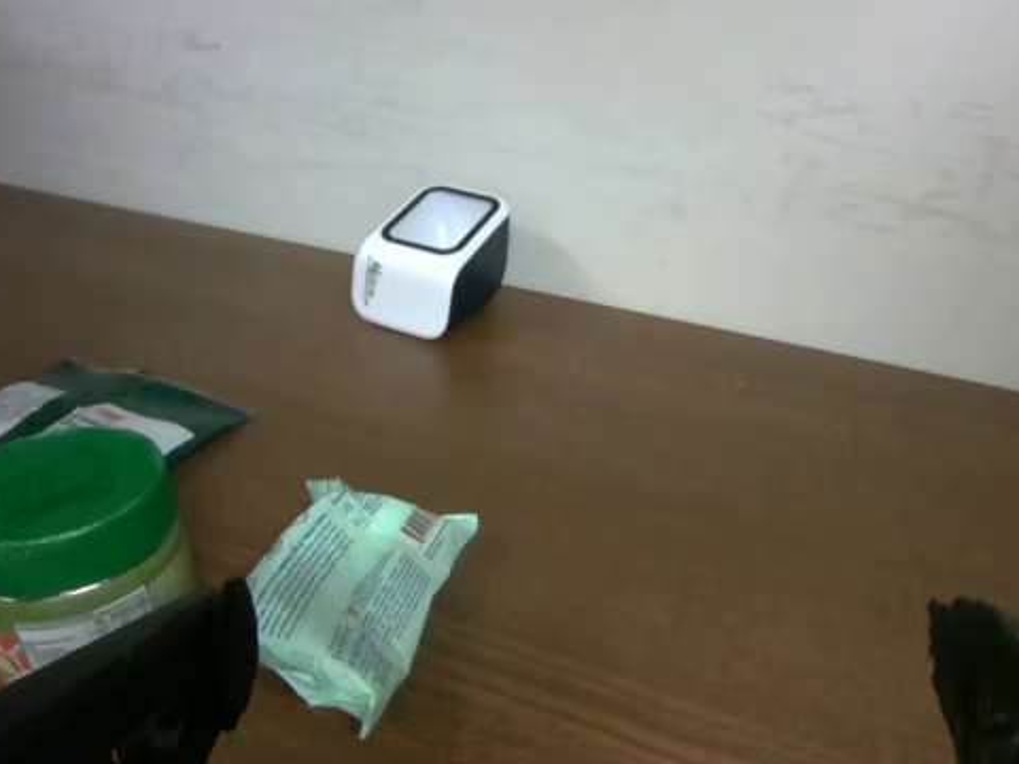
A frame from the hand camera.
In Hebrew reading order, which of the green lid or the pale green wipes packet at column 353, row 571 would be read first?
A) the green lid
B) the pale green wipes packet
B
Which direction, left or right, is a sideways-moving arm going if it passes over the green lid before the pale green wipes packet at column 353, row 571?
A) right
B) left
A
